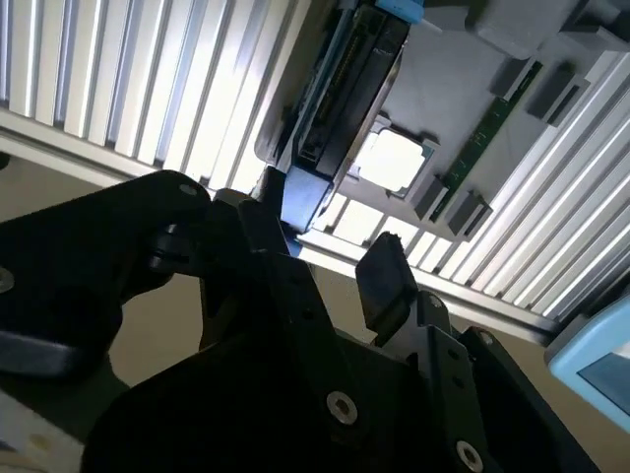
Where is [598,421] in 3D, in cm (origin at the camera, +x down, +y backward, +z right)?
(25.8, -53.3, 39.3)

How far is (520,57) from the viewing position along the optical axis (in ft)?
0.516

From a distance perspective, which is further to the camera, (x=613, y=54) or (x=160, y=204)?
(x=613, y=54)

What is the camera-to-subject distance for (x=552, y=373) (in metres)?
0.409

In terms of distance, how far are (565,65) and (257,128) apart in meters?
0.233

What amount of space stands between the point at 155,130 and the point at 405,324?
0.276 metres

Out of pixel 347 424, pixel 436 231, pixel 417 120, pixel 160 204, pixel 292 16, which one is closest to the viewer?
pixel 347 424

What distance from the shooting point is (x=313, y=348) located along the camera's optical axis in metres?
0.075

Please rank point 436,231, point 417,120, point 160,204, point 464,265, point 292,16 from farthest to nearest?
point 464,265
point 436,231
point 417,120
point 292,16
point 160,204

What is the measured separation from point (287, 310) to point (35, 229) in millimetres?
51

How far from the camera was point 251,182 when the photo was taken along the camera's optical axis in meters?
0.337

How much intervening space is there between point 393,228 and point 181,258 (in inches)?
11.16

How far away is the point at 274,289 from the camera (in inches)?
3.33

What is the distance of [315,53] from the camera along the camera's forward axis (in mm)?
280

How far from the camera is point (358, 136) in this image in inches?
6.34

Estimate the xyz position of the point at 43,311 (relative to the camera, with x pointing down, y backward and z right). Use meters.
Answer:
(0.012, -0.061, -0.042)

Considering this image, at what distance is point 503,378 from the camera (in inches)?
3.98

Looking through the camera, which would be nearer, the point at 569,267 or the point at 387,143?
the point at 387,143

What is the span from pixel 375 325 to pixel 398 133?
20.0 centimetres

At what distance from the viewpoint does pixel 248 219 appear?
0.108 meters

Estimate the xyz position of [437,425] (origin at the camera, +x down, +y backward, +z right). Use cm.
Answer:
(3.6, -7.2, 2.3)

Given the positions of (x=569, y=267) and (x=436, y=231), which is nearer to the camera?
(x=436, y=231)
